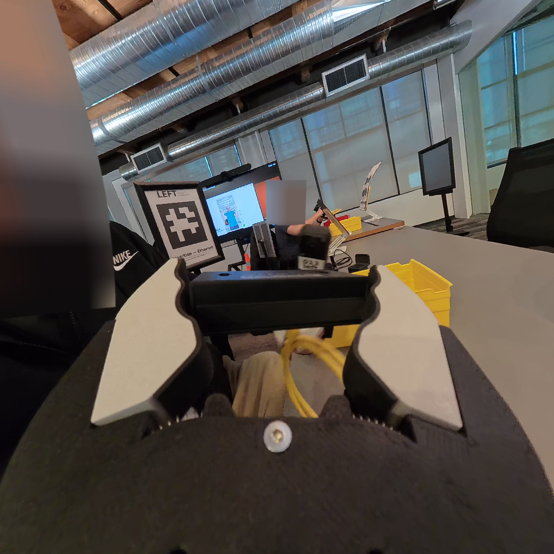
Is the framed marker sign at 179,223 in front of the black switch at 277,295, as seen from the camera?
nope
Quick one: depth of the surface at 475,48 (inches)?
132.1 in
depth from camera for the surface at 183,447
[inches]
1.9 in
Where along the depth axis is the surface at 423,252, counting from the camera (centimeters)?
99.4 cm
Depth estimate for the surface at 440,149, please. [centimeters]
150.5 cm
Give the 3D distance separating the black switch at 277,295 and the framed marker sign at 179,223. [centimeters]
80.9 cm
